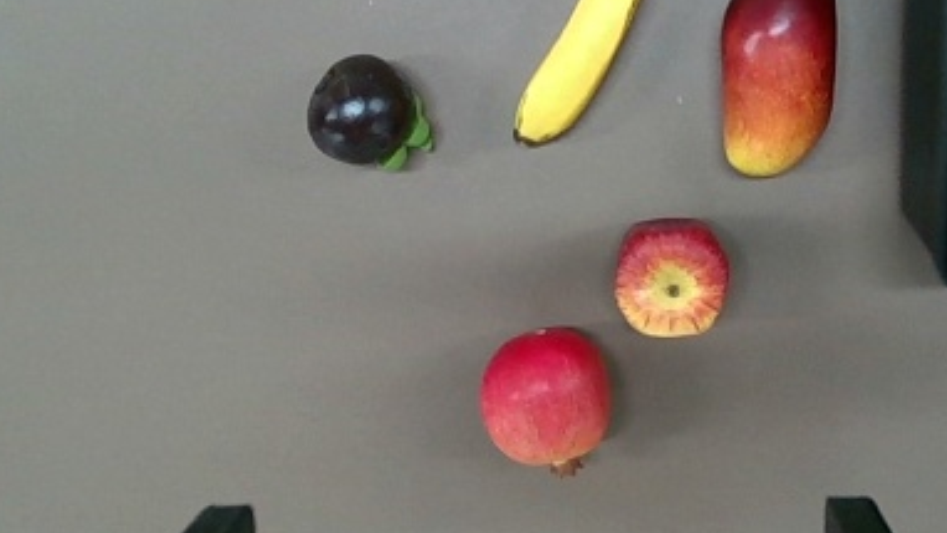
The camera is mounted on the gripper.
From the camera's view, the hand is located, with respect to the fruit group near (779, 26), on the left.
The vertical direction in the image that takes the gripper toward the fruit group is up.
